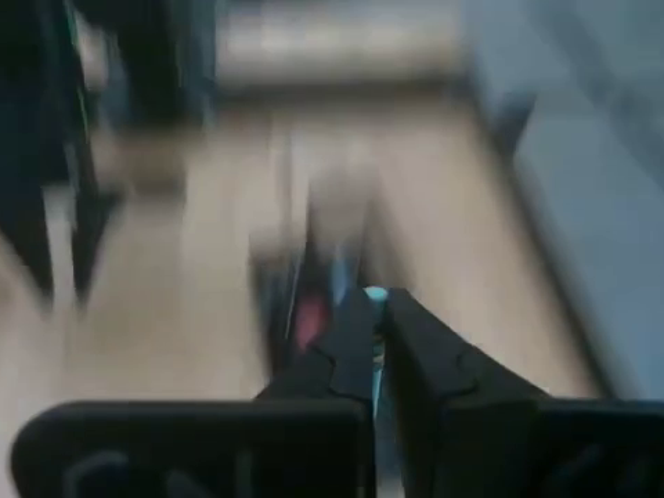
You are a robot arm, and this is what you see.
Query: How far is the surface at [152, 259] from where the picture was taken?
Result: About 0.413 meters.
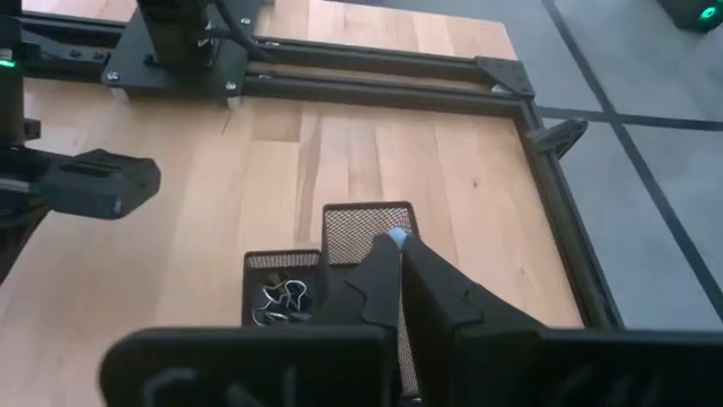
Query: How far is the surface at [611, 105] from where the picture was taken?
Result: About 1.893 meters.
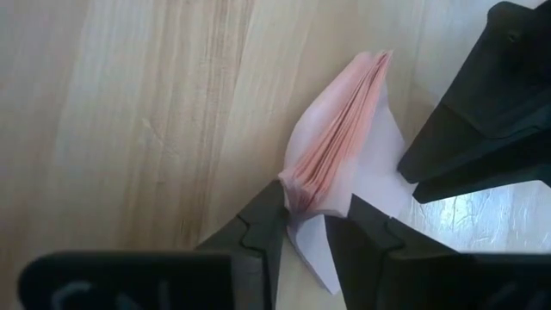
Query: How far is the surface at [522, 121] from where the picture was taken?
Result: About 0.102 meters.
